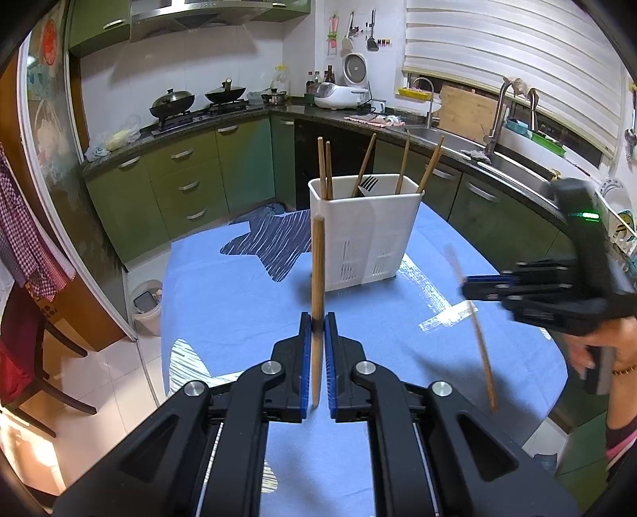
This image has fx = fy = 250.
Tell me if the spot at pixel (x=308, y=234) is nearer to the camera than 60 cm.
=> yes
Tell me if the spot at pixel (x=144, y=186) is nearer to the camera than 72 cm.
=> no
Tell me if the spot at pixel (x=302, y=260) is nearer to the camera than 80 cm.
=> yes
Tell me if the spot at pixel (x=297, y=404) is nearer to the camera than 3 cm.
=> no
